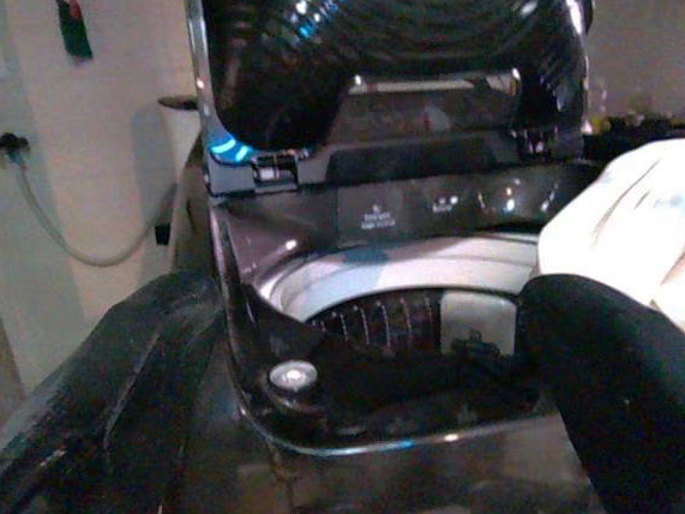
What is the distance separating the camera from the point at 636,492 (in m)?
0.071

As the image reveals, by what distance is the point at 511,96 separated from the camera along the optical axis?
56.1 cm

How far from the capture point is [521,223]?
2.094 ft

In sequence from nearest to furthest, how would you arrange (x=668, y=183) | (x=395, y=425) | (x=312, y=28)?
(x=395, y=425)
(x=668, y=183)
(x=312, y=28)

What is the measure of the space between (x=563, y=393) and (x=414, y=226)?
0.528 metres

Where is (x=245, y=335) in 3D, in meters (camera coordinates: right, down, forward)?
(-0.052, 0.042, 0.261)

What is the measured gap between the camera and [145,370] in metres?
0.068

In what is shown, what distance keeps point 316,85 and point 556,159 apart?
1.085 ft

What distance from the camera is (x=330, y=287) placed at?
2.115 feet

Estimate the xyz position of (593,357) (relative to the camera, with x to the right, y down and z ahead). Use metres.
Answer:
(0.041, 0.016, 0.080)

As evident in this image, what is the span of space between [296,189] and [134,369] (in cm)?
49.0

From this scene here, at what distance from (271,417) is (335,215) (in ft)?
1.273

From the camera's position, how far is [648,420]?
0.069 m

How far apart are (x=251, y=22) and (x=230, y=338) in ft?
1.105

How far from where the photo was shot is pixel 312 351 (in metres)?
0.261

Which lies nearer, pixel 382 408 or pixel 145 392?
pixel 145 392

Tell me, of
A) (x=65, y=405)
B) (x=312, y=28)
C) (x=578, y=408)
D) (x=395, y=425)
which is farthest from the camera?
(x=312, y=28)

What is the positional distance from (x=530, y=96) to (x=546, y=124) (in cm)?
4.8

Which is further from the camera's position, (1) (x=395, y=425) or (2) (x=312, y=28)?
(2) (x=312, y=28)

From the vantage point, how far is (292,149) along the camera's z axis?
52.2 cm

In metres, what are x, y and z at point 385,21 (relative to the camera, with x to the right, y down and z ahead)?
(0.043, -0.233, 0.477)

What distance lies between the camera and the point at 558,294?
0.092m

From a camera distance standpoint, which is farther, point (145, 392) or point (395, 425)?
point (395, 425)
